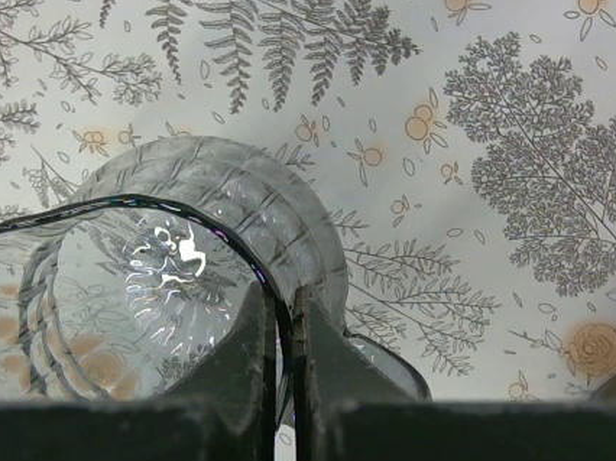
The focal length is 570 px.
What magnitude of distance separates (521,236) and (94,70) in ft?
0.70

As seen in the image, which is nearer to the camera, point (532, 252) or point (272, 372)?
point (272, 372)

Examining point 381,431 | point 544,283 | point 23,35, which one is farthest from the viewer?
point 544,283

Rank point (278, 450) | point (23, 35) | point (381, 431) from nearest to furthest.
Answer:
point (381, 431) → point (278, 450) → point (23, 35)

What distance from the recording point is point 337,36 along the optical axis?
10.17 inches

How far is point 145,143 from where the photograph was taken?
26.2 cm

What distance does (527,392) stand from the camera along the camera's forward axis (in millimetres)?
284

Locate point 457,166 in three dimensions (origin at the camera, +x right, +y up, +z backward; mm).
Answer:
(70, 30, -268)

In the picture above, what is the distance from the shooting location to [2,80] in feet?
0.84

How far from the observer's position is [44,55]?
256 millimetres

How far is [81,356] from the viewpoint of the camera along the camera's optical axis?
16.5cm

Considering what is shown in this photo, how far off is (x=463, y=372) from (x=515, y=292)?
47 mm

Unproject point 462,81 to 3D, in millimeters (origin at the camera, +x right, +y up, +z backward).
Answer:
(71, 69, -263)

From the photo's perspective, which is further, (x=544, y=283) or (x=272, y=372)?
(x=544, y=283)

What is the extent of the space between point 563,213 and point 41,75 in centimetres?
25.3

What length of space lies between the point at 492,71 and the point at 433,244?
8.5 cm

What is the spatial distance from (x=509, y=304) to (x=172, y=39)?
20.3 cm

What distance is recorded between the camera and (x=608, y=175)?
0.888 feet

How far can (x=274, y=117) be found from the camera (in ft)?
0.86

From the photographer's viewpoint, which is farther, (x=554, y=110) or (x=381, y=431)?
(x=554, y=110)

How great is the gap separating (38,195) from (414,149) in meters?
0.18

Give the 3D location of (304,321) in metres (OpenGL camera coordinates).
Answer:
(-0.001, -0.018, -0.114)

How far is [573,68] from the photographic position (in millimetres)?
263
